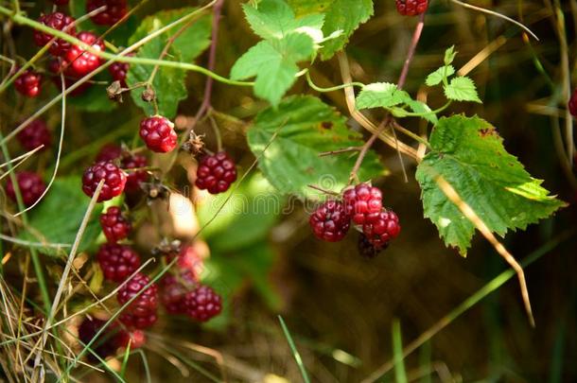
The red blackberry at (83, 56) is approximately 1.2 centimeters in width.
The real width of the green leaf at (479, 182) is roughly 4.4 centimeters.
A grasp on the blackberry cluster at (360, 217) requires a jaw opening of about 2.9 centimeters.
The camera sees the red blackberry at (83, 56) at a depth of 35.8 centimeters.
